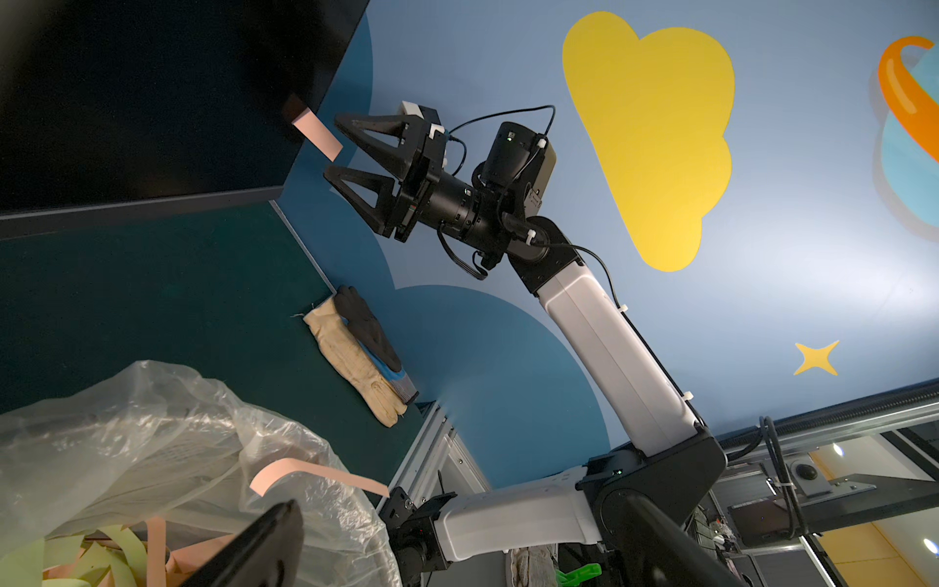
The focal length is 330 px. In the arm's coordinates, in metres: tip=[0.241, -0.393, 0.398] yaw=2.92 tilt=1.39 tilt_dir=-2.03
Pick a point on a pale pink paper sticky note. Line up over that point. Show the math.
Pale pink paper sticky note: at (317, 134)
Where the gripper would land: below the image
Error right in the image ≈ -0.087 m
Error up in the image ≈ 0.297 m
Image right, in the arm's axes = (cos(yaw), sin(yaw)) = (cos(2.92), sin(2.92)) = (-0.976, 0.220)
Image up, in the arm's axes = (-sin(yaw), cos(yaw)) = (-0.220, -0.976)
Move = error right × image right + error up × image up = -0.087 × (-0.976, 0.220) + 0.297 × (-0.220, -0.976) = (0.020, -0.309) m
New position = tip + move = (0.241, -0.393) + (0.020, -0.309) = (0.261, -0.702) m
Length of the move = √(0.020² + (-0.309)²) = 0.310 m
Lined up to begin with (within 0.02 m)? 0.310 ≥ 0.02, so no
